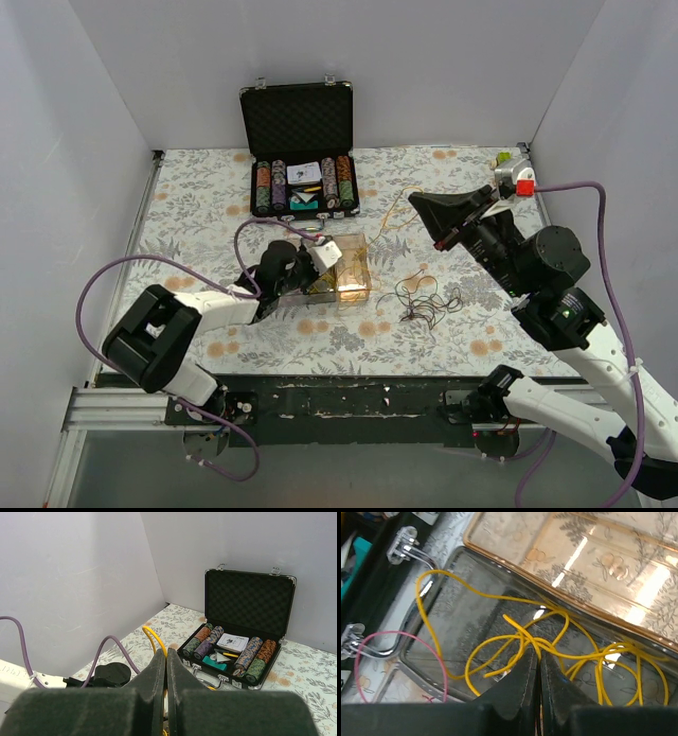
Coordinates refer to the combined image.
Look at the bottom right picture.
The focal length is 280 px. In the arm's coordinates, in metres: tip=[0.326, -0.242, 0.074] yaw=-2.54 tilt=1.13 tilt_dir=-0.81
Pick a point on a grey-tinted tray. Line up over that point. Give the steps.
Grey-tinted tray: at (457, 592)
Spot straight below the gripper: (564, 664)
Error right in the picture: about -0.058 m
Error up in the picture: about 0.043 m
Picture right, in the arm's axes = (cos(yaw), sin(yaw)) = (cos(-2.54), sin(-2.54)) = (-0.824, -0.566)
Picture up, in the arm's axes = (-sin(yaw), cos(yaw)) = (0.566, -0.824)
Move = error right * picture right + error up * picture up = -0.058 * (-0.824, -0.566) + 0.043 * (0.566, -0.824) = (0.072, -0.003) m
Target = tip + move = (0.326, -0.242) + (0.072, -0.003) = (0.398, -0.245) m
Length of the move = sqrt(0.072^2 + (-0.003)^2) = 0.072 m
Lined up before the move (within 0.02 m)? 0.072 >= 0.02, so no
